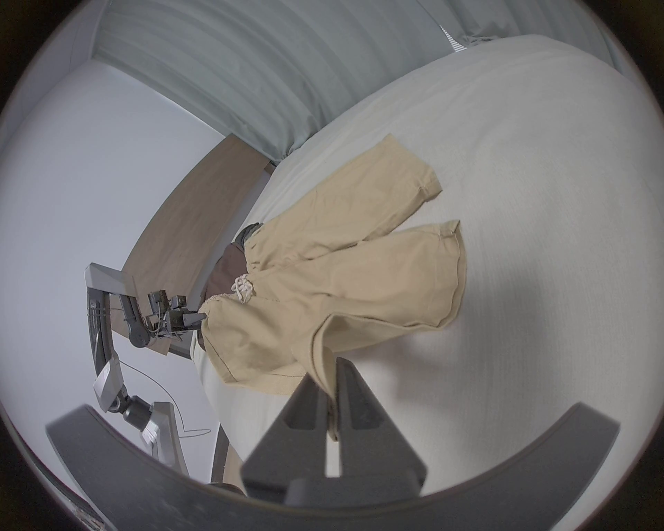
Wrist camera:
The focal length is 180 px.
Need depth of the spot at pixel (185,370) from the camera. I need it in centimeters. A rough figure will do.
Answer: Roughly 69 centimeters from the viewpoint.
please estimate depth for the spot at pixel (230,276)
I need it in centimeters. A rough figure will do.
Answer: Roughly 51 centimeters from the viewpoint.
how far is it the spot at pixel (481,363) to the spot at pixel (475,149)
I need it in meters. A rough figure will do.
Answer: Around 0.24 meters, point to point.
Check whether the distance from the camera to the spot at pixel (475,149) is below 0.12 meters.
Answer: no
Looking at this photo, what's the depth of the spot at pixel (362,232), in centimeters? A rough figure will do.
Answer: I'd estimate 22 centimeters.
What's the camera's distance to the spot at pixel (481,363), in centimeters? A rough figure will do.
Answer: The camera is 9 centimeters from the spot at pixel (481,363).
